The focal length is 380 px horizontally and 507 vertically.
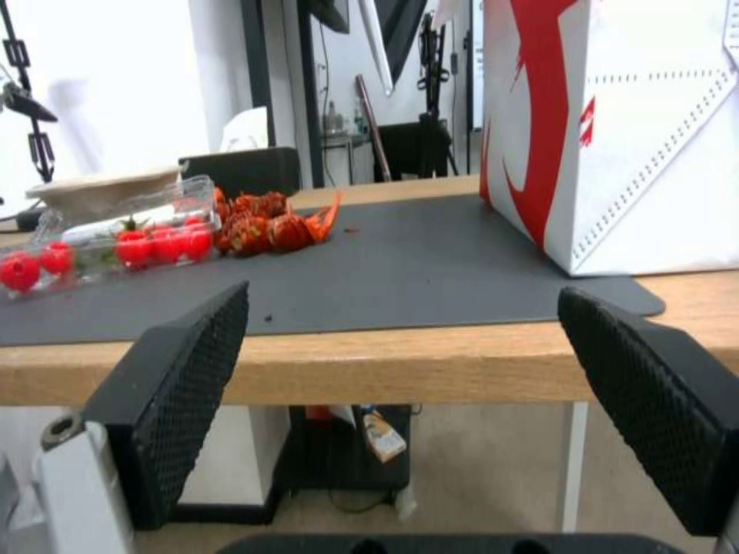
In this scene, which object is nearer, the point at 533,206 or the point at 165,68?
the point at 533,206

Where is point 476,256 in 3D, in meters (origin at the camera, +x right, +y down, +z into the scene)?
(0.088, -0.013, 0.309)

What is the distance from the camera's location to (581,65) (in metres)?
0.224

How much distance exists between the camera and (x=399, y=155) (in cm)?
278.0

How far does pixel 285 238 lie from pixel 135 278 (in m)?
0.147

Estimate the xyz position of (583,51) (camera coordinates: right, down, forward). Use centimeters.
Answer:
(12.8, -10.2, 22.2)

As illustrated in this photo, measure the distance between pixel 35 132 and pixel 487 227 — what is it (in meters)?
0.941

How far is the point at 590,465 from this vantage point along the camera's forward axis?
1.165 meters

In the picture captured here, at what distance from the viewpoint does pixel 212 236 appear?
39.4 cm

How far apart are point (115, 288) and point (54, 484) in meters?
0.334

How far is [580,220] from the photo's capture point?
0.238 m

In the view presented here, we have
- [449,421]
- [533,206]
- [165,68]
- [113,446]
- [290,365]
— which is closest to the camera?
[113,446]

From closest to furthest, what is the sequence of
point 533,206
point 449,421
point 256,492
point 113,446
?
1. point 113,446
2. point 533,206
3. point 256,492
4. point 449,421

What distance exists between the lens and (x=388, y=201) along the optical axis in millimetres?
612

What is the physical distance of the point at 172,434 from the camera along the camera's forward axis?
79 millimetres

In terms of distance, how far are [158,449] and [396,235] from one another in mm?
343

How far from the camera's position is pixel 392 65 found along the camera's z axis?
4.239ft

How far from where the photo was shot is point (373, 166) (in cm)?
278.2

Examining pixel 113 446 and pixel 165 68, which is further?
pixel 165 68

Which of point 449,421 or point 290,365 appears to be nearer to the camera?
point 290,365

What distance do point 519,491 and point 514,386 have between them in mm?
1143

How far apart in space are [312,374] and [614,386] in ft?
0.471

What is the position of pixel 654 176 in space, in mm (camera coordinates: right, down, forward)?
(177, -47, 230)
